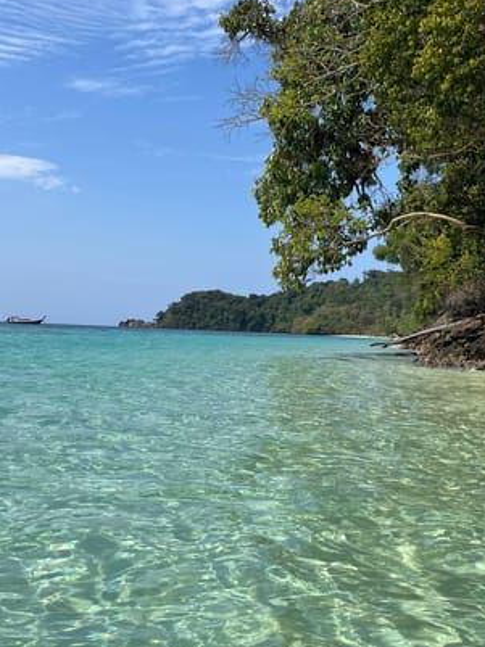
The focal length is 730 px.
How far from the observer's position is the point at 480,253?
24.6 metres

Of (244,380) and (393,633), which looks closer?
(393,633)

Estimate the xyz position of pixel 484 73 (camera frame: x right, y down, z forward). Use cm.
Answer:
(430, -445, 1256)

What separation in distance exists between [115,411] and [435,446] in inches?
173

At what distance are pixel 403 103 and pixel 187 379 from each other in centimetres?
806

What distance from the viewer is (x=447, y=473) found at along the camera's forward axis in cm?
600

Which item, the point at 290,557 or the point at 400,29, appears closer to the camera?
the point at 290,557

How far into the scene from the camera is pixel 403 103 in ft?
54.5

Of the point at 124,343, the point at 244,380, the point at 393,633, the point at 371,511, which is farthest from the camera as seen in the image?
the point at 124,343

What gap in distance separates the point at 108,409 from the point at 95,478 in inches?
170

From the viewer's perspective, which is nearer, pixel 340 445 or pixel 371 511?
pixel 371 511

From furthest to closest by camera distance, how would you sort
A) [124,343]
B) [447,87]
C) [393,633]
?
1. [124,343]
2. [447,87]
3. [393,633]

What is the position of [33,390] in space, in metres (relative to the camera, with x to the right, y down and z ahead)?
(-3.52, 1.12, 12.53)

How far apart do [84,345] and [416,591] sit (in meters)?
35.7

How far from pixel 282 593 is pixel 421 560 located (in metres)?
0.87

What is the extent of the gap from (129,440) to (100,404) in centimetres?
319

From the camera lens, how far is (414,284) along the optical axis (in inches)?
1466

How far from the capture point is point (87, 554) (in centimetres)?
399

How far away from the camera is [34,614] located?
324 centimetres

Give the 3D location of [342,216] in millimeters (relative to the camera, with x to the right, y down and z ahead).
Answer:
(2826, -3028, 20296)

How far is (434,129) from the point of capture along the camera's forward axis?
51.3 feet

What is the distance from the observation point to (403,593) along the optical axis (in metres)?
3.43

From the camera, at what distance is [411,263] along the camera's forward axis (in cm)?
3258
